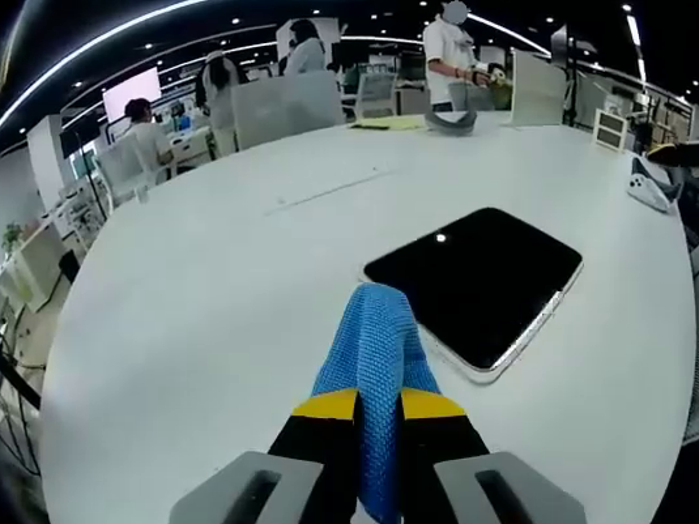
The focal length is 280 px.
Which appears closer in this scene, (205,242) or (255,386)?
(255,386)

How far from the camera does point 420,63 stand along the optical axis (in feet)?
14.670

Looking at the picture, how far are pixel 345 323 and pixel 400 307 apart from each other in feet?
0.099

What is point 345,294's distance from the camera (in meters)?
0.257

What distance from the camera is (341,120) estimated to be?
108.7 centimetres

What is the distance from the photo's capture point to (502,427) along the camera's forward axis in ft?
0.450

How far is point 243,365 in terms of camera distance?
0.205 meters

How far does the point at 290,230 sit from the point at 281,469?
0.332m

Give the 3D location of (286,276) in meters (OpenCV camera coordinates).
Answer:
(-0.067, 0.015, 0.290)

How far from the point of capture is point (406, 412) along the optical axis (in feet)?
0.268

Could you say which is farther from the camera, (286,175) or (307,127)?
(307,127)

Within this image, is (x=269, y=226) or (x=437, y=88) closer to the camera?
(x=269, y=226)

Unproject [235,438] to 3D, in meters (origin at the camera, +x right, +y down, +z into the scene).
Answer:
(-0.083, 0.123, 0.154)

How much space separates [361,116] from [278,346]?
2687 millimetres

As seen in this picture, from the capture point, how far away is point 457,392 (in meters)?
0.166

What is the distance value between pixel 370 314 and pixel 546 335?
168 mm

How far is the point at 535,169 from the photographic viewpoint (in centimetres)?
49.7
